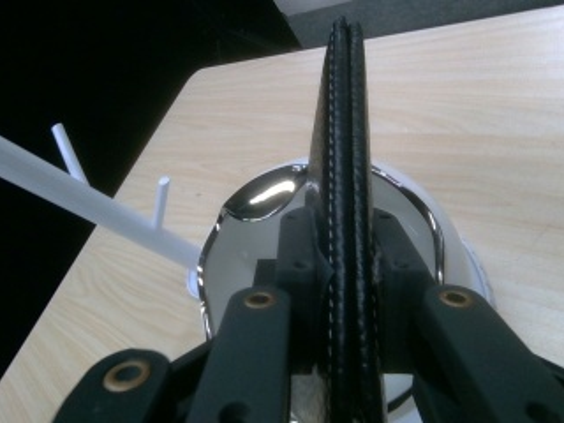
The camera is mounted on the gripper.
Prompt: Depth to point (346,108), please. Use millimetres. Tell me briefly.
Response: Roughly 105 mm.

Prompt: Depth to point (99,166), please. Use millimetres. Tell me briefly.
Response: Roughly 898 mm.

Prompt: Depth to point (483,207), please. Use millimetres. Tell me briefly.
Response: Roughly 243 mm.

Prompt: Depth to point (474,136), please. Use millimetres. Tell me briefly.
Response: Roughly 270 mm.

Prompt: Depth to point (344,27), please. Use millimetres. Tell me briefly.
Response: Roughly 137 mm.

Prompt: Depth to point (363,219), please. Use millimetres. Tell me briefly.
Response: Roughly 87 mm.

